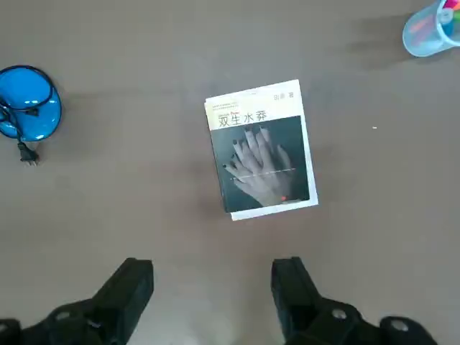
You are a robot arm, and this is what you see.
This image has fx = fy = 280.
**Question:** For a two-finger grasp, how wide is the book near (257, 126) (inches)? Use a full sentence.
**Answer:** Edge to edge, the book near (257, 126) spans 6.9 inches.

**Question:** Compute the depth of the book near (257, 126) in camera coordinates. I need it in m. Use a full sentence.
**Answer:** The estimated depth of the book near (257, 126) from the camera is 0.505 metres.

